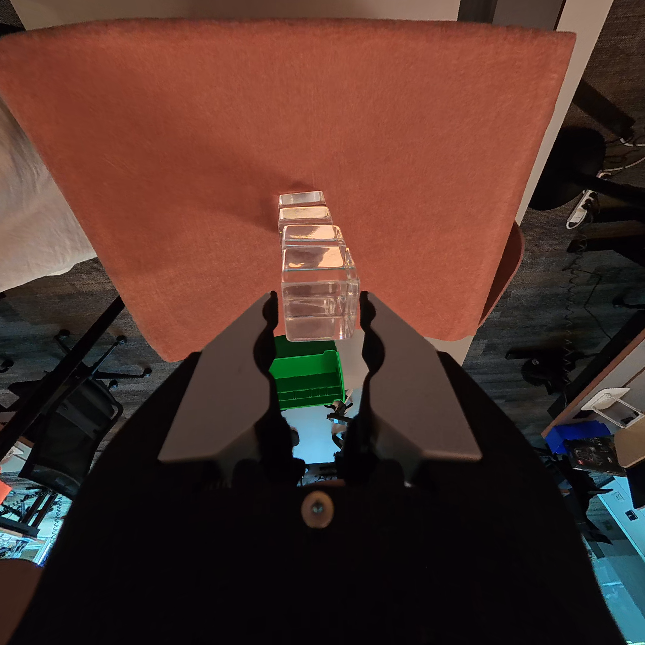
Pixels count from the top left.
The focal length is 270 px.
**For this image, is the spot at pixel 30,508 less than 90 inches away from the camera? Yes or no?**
no

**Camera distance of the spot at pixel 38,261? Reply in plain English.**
The spot at pixel 38,261 is at a depth of 20.2 inches.

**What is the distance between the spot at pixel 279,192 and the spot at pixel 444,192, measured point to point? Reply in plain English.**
Going straight from the spot at pixel 279,192 to the spot at pixel 444,192 covers 5.5 inches.

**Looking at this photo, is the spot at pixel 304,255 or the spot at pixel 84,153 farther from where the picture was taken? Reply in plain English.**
When the spot at pixel 304,255 and the spot at pixel 84,153 are compared by camera distance, the farther is the spot at pixel 84,153.

